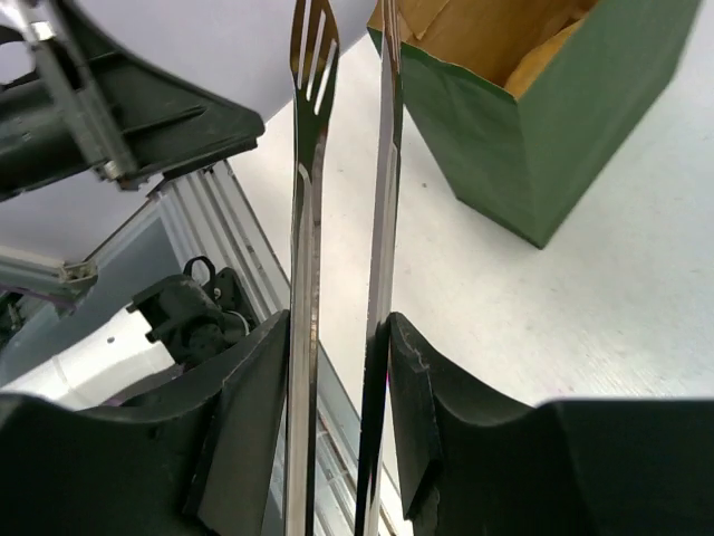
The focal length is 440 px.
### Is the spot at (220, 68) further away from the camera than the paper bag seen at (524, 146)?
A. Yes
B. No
A

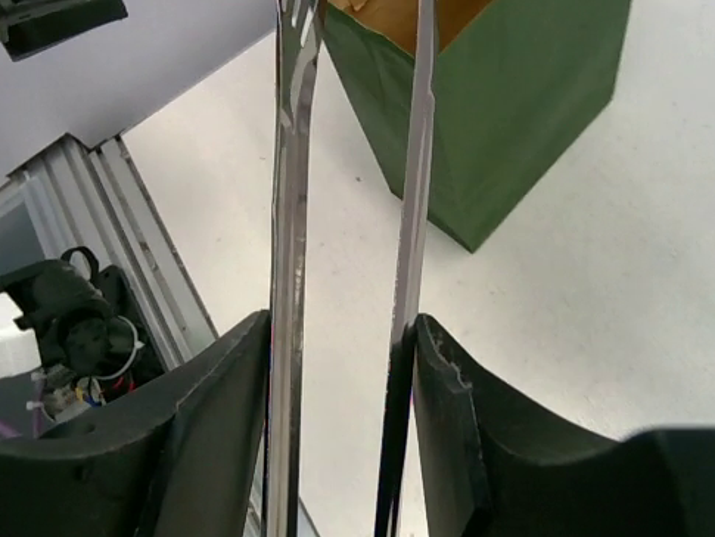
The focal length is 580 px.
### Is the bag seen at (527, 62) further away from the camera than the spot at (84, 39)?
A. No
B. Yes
A

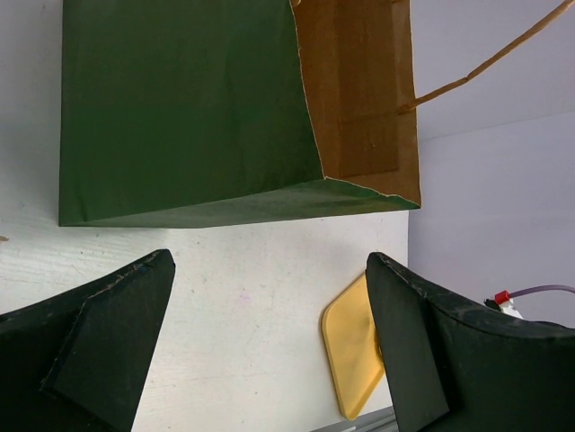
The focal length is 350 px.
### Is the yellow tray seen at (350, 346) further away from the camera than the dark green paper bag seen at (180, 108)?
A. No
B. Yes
B

